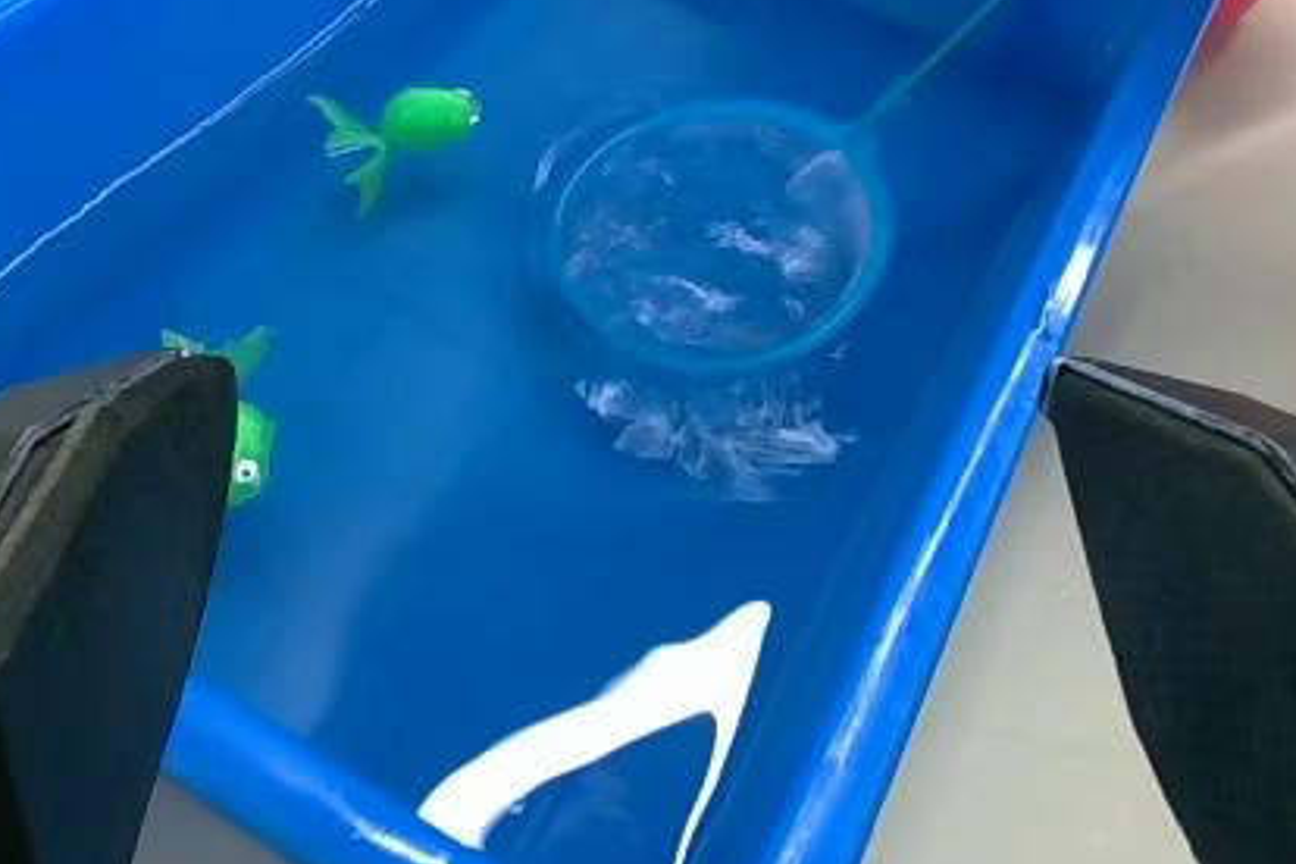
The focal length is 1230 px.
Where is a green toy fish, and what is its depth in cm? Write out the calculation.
Location: (427, 120)
Endpoints: (336, 156), (460, 88)
Size in pixels = √((460 − 336)² + (156 − 88)²) = 141 px
Physical size ≈ 3.2 cm
Depth = focal length × physical size ÷ size in pixels = 1230 × 3.2 ÷ 141 = 27.9 cm
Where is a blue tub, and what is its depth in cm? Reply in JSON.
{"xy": [690, 715], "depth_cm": 20.3}
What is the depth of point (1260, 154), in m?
0.343
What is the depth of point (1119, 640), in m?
0.088
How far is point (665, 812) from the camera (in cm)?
19.3
